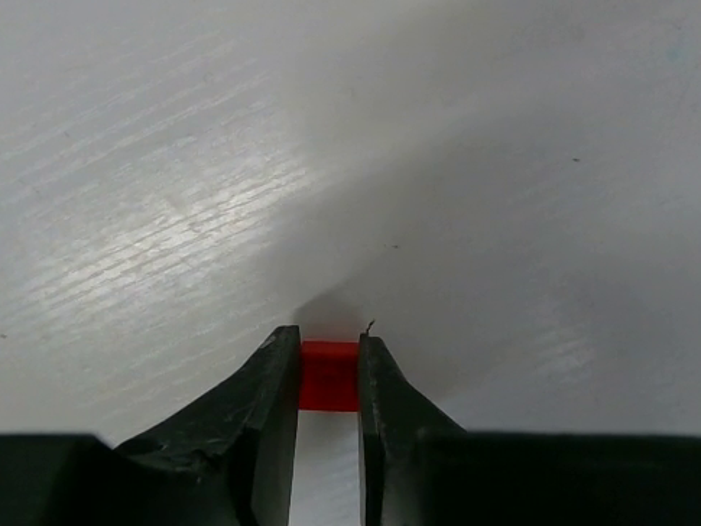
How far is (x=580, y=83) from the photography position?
0.472ft

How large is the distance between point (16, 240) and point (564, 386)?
0.16 m

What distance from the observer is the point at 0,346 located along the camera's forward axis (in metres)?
0.16

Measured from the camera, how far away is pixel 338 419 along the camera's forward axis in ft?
0.28

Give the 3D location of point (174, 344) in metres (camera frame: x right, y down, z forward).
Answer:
(-0.049, 0.023, 0.157)

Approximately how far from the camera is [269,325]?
155 mm

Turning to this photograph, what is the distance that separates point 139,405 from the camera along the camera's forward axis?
0.524 feet

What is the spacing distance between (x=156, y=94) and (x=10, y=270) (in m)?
0.06

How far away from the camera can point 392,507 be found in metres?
0.03

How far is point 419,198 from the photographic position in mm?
149

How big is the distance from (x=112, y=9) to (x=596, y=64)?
0.12 metres

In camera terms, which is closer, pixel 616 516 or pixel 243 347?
pixel 616 516

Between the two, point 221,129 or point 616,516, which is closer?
point 616,516

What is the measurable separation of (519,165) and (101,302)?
0.12m

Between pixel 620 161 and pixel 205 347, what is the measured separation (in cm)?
12.1

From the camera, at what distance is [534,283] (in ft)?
0.50

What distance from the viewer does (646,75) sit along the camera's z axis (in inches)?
5.65

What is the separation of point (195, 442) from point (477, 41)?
4.58 inches

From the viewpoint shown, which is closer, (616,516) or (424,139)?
(616,516)

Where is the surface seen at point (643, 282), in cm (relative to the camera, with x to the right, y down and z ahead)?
(7.9, 0.5, 15.3)

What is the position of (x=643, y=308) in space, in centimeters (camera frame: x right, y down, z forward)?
(8.0, 1.3, 15.4)
